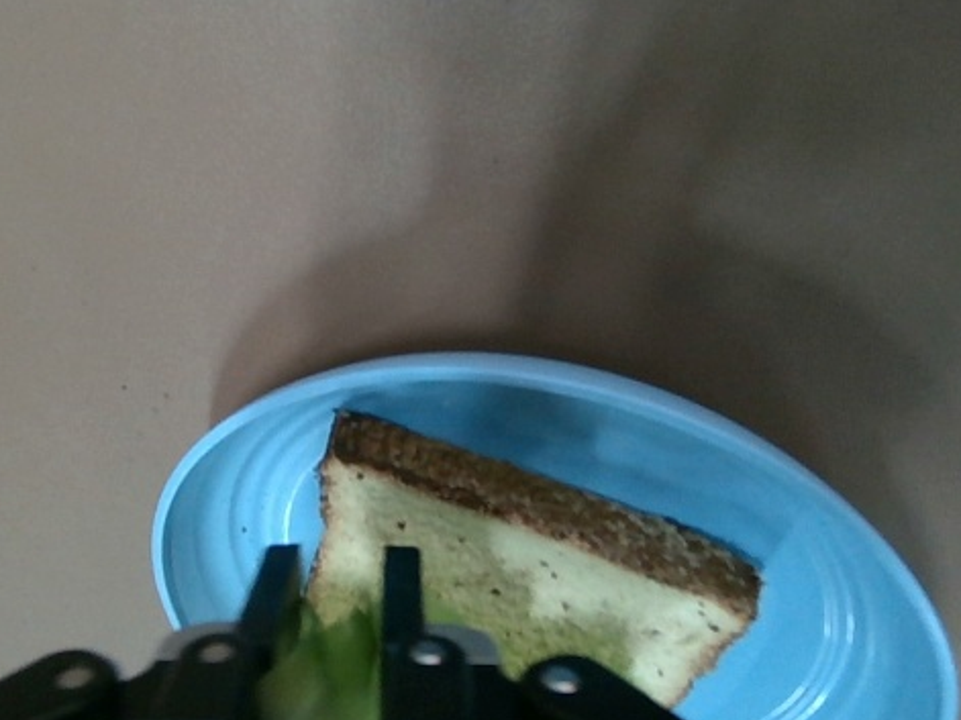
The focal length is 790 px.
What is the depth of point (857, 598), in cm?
17.5
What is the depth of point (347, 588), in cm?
21.0
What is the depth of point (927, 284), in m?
0.148
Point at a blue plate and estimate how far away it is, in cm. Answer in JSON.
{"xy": [833, 694], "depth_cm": 19.3}
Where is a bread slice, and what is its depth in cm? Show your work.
Location: (547, 566)
Opposite edges: (322, 511), (739, 633)
Span in pixels = sqrt((739 - 322)^2 + (633 - 511)^2) = 434 px
Real span ≈ 10.5 cm
Depth = focal length * real span / span in pixels = 790 * 10.5 / 434 = 19.1 cm
